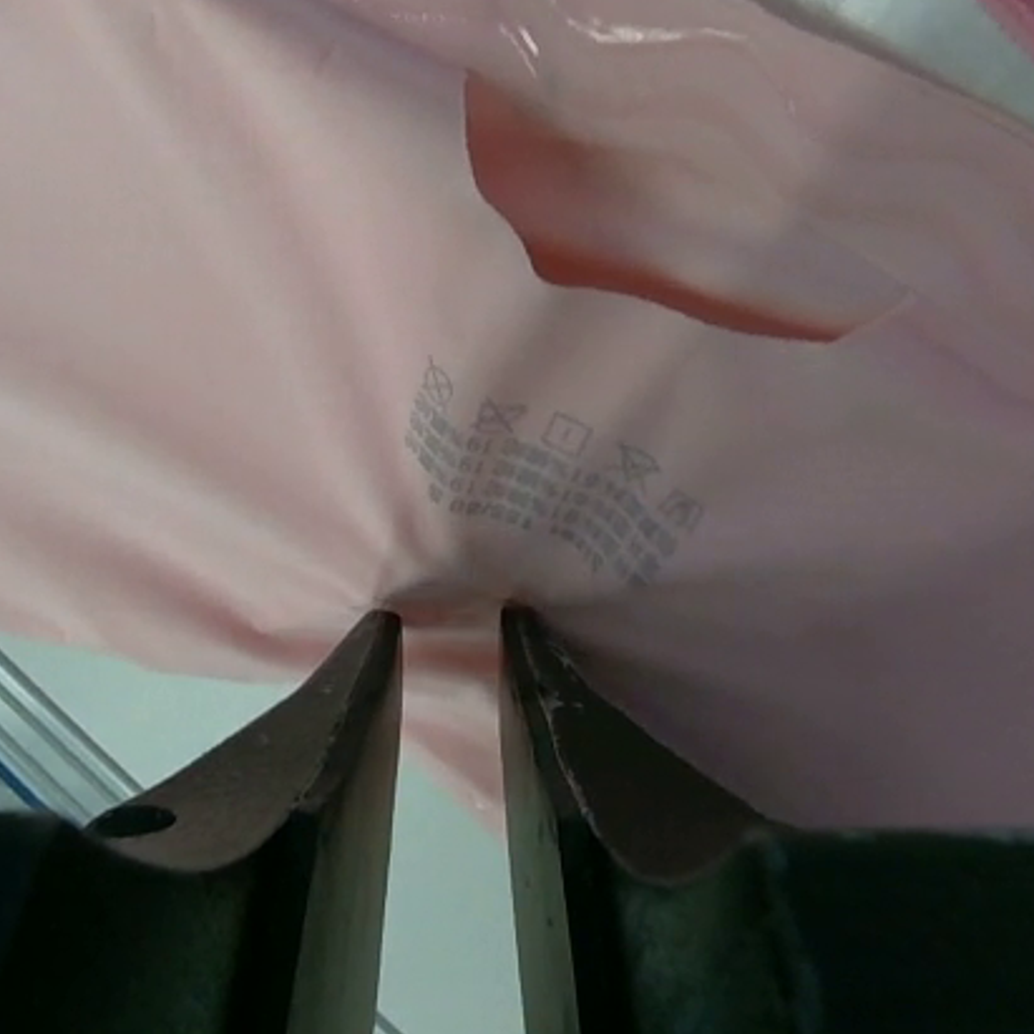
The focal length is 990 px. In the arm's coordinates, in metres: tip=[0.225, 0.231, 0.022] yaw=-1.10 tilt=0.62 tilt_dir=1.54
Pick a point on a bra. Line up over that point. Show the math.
Bra: pixel (169, 310)
Spot straight below the gripper: (448, 627)
Gap right in the image ≈ -0.044 m
Gap up in the image ≈ 0.042 m
Image right, in the arm's axes = (cos(yaw), sin(yaw)) = (cos(-1.10), sin(-1.10)) = (0.454, -0.891)
Image up, in the arm's axes = (-sin(yaw), cos(yaw)) = (0.891, 0.454)
Move = gap right × image right + gap up × image up = -0.044 × (0.454, -0.891) + 0.042 × (0.891, 0.454) = (0.017, 0.058) m
New position = tip + move = (0.225, 0.231) + (0.017, 0.058) = (0.242, 0.289) m
Length of the move = √(0.017² + 0.058²) = 0.060 m
Lined up to begin with (within 0.02 m)? 0.060 ≥ 0.02, so no
